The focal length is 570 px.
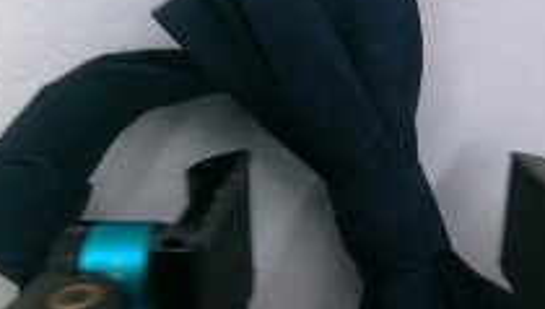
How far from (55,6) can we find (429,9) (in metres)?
0.080

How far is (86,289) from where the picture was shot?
0.217ft

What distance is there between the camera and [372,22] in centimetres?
8.7

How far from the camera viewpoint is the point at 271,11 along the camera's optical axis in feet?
0.261

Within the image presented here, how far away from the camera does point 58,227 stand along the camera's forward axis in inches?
3.85

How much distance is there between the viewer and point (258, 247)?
0.383ft

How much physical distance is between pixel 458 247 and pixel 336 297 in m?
0.028

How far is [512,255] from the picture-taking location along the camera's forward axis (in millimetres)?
89

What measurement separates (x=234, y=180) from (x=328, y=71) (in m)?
0.022

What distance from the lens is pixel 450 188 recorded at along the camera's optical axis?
0.116 m

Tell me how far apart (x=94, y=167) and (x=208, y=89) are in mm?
29

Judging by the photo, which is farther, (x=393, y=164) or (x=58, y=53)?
(x=58, y=53)

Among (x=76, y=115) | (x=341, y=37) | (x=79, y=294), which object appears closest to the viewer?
(x=79, y=294)

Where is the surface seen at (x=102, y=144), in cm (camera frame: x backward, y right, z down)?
(-11.1, -3.2, -0.2)

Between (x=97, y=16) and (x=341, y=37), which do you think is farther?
(x=97, y=16)

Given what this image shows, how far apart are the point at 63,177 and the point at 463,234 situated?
0.261ft

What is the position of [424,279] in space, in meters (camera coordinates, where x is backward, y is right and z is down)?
(-0.087, 0.024, 0.020)

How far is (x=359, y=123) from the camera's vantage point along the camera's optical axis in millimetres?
83

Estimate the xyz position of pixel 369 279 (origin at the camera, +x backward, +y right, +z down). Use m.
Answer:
(-0.090, 0.016, 0.020)

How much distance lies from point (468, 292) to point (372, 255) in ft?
0.057

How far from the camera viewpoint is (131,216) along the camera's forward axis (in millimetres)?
119

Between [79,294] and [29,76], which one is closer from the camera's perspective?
[79,294]

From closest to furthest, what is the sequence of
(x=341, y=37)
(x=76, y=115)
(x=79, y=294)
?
1. (x=79, y=294)
2. (x=341, y=37)
3. (x=76, y=115)
